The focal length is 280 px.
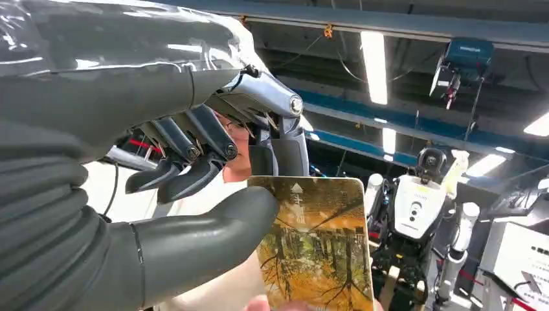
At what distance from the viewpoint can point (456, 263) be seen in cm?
161.7

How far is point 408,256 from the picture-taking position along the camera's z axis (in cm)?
185.8
